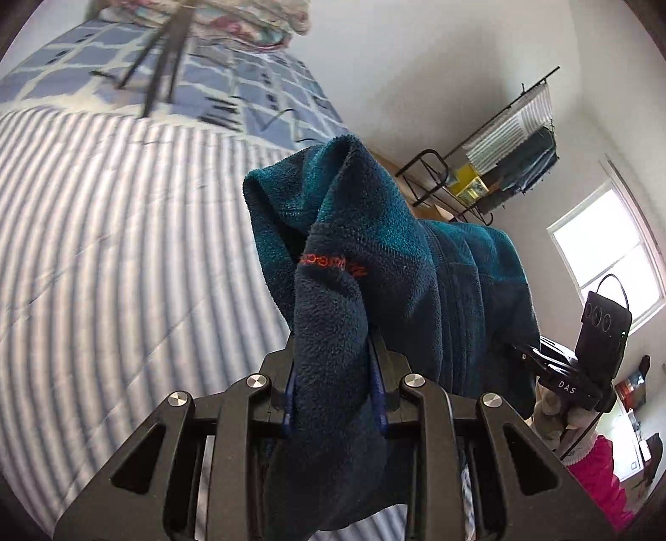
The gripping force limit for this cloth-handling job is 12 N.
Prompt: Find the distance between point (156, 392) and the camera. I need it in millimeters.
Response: Its depth is about 178 mm.

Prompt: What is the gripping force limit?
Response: 12 N

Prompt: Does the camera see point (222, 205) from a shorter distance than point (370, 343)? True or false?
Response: False.

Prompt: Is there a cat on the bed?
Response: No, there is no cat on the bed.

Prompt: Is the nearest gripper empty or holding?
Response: Holding

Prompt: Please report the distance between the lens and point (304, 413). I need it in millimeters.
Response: That's 77 mm.

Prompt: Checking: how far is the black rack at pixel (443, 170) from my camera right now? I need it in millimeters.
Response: 1965 mm, roughly.

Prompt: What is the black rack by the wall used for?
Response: It is used for hanging clothes and fabric items.

